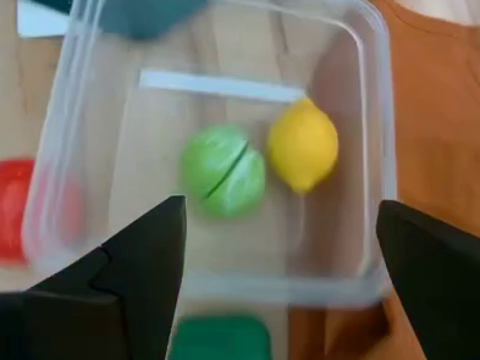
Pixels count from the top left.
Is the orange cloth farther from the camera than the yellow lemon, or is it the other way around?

orange cloth

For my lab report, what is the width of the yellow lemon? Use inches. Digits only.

1.7

